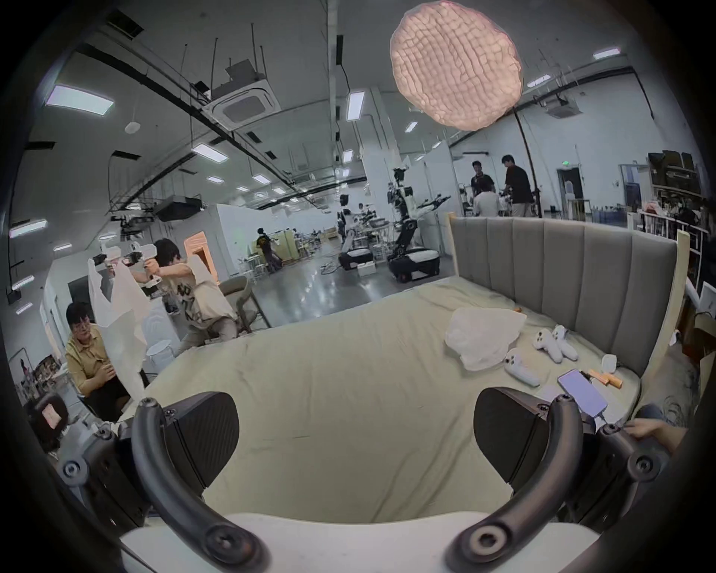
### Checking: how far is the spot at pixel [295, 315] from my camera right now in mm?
2799 millimeters

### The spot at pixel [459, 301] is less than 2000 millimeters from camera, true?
Yes

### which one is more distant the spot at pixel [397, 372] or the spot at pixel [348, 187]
The spot at pixel [348, 187]

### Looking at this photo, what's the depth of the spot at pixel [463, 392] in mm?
462 millimeters

